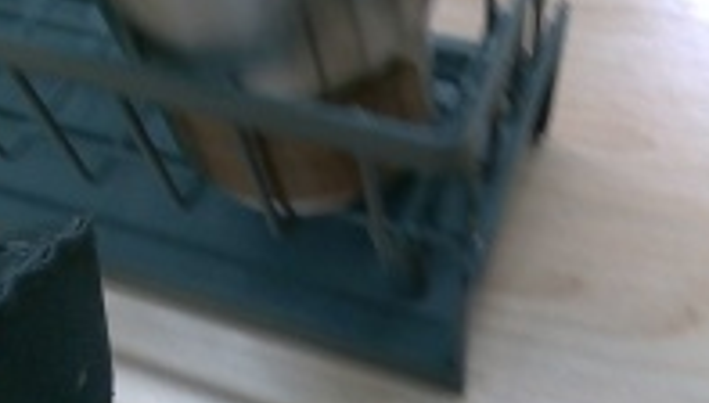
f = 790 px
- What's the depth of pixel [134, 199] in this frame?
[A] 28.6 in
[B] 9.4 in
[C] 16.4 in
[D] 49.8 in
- B
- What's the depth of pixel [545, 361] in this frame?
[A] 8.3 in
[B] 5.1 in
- A
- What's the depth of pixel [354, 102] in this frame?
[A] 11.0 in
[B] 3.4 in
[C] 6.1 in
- C
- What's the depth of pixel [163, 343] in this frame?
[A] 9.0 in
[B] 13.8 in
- A
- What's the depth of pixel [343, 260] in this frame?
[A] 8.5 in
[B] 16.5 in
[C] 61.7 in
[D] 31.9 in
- A
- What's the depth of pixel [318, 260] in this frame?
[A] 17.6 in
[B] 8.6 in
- B
